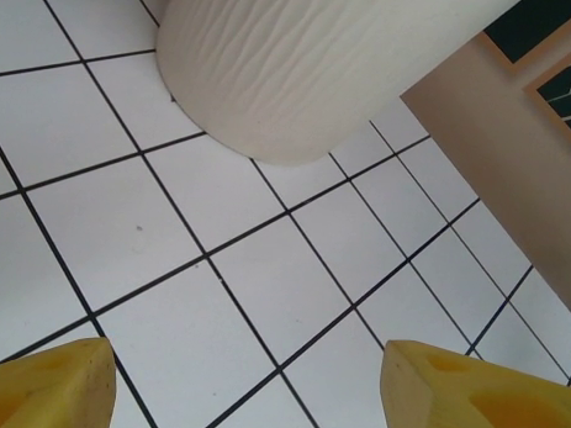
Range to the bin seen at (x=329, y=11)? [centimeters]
Maybe 31.3 cm.

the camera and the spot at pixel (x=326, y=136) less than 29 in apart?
yep

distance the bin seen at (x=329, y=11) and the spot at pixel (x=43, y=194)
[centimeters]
Estimated: 23.1 cm.

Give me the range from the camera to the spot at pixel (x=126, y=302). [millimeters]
It's 325 mm away.

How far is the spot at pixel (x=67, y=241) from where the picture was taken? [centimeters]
It's about 32.1 cm away.

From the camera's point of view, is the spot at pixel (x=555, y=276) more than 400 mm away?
yep

